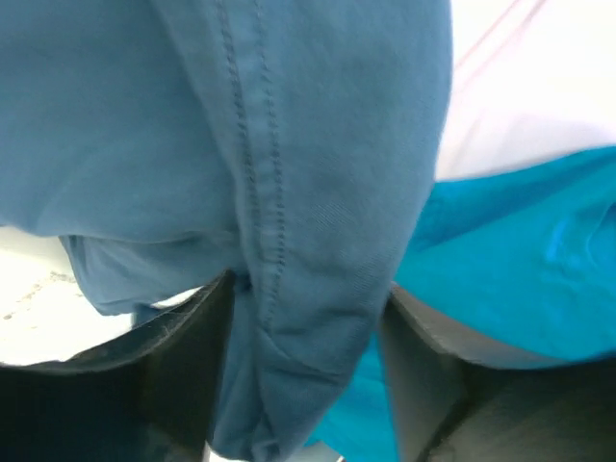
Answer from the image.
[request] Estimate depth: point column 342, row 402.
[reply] 0.243 metres, roughly.
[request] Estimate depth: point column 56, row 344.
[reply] 0.316 metres, roughly.
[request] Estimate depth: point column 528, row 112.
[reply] 0.482 metres, roughly.
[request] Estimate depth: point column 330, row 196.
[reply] 0.098 metres, roughly.
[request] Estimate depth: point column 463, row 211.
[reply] 0.481 metres, roughly.
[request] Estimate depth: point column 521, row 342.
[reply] 0.257 metres, roughly.
